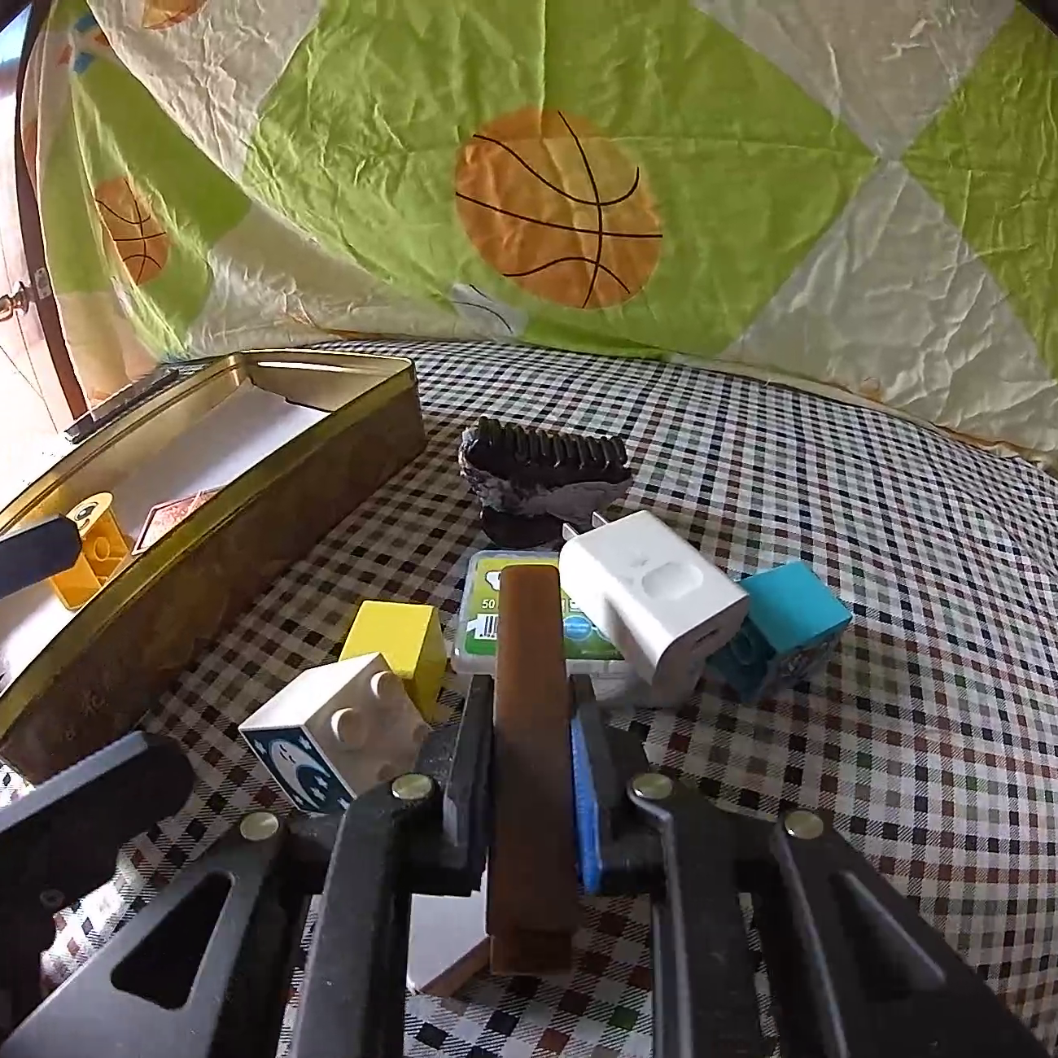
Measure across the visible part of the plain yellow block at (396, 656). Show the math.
True size ~ 3.4 cm
Opposite edges: (343, 644), (449, 668)
Size in pixels = sqrt((449 - 343)**2 + (668 - 644)**2) = 109 px
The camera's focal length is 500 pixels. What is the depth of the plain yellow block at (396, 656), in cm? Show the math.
Distance from the camera = focal length * true size / size in pixels = 500 * 3.4 / 109 = 15.6 cm
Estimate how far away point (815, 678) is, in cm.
15.9
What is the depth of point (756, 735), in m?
0.145
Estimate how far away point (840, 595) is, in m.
0.187
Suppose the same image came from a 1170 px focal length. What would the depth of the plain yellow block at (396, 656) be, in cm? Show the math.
Distance from the camera = focal length * true size / size in pixels = 1170 * 3.4 / 109 = 36.5 cm
